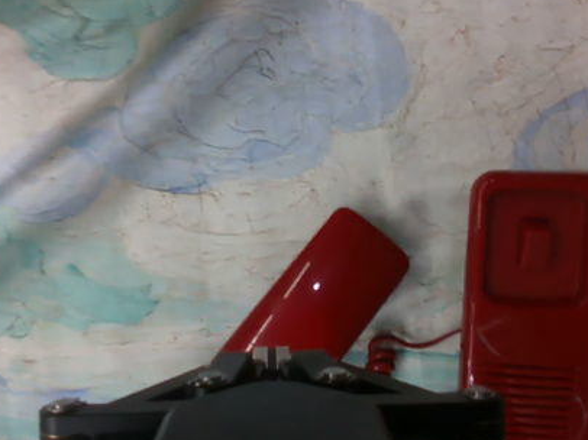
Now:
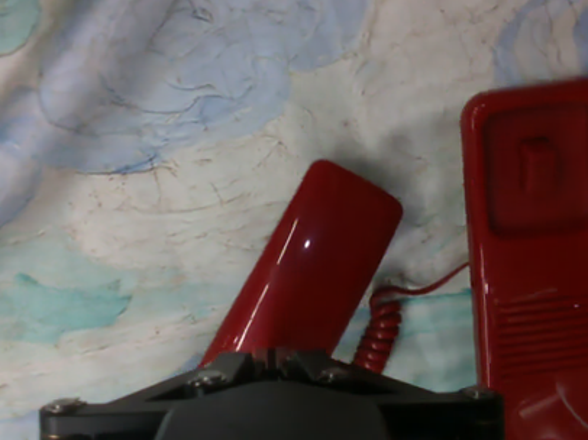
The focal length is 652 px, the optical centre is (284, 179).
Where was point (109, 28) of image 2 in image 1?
[188, 69]
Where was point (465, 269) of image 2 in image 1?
[460, 332]
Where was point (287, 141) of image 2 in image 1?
[319, 189]
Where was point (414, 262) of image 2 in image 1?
[415, 318]
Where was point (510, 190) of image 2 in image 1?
[507, 260]
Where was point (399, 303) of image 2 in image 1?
[395, 352]
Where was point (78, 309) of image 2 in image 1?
[113, 304]
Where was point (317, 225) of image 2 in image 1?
[330, 266]
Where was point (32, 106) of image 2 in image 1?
[114, 122]
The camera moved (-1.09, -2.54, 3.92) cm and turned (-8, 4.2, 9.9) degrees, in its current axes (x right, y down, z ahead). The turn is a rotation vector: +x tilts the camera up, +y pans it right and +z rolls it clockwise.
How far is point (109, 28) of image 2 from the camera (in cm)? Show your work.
Match in image 1: (188, 69)
Lens distortion: small
With the camera's turn undone = (188, 69) rotated by (8, -4.2, -9.9) degrees = (108, -6)
Disparity in y = -6 - 28 = -34 px
Pixels from centre = -6 - 179 = -185 px
Depth = (focal length * move down - pixels from centre * move ahead) / disparity = (652 * (-2.54) - (-185) * 3.92) / (-34) = (-1656.08 - (-725.2)) / (-34) = -930.88 / (-34) = 27.4 cm
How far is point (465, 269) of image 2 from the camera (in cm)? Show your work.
Match in image 1: (460, 332)
Lens distortion: small
With the camera's turn undone = (460, 332) rotated by (8, -4.2, -9.9) degrees = (422, 210)
Disparity in y = 210 - 269 = -59 px
Pixels from centre = 210 - 179 = 31 px
Depth = (focal length * move down - pixels from centre * move ahead) / disparity = (652 * (-2.54) - 31 * 3.92) / (-59) = (-1656.08 - 121.52) / (-59) = -1777.6 / (-59) = 30.1 cm
